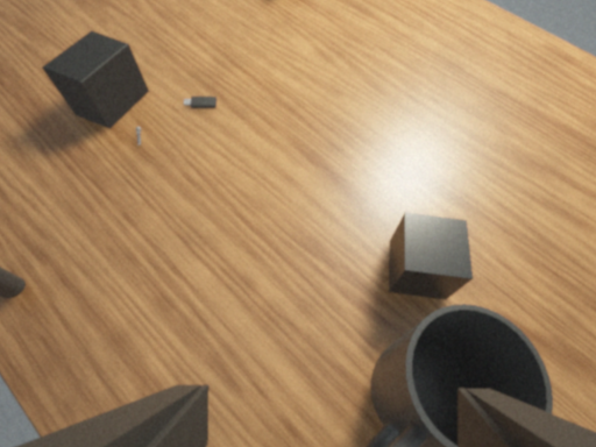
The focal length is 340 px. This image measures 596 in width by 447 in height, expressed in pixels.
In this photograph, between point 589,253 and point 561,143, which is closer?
point 589,253

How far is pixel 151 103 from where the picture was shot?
37.4 centimetres

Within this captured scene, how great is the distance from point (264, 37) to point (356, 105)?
0.155m

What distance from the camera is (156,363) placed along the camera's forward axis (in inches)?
9.65

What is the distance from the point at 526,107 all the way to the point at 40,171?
19.97 inches

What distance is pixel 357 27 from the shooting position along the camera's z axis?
454mm

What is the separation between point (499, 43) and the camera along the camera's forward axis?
0.446 metres

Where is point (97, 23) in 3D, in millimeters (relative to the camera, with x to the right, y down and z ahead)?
(-237, -237, 440)

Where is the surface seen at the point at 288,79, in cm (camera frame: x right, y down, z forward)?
(-0.9, -16.3, 39.8)

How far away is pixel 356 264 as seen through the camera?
28.3 centimetres

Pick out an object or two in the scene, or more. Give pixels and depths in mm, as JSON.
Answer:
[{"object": "cube", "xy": [428, 256], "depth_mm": 235}, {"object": "plug", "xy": [201, 103], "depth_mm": 368}, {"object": "mug", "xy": [438, 375], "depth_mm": 236}, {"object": "box", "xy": [98, 78], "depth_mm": 322}]

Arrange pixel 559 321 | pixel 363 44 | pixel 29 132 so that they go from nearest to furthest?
pixel 559 321
pixel 29 132
pixel 363 44

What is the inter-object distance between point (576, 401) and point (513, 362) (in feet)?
0.357

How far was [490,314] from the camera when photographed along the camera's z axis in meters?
0.174

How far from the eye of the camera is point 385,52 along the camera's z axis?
42.8 centimetres

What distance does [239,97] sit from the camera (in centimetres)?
38.2

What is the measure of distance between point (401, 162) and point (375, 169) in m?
0.029

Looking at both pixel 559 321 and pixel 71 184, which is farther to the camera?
pixel 71 184
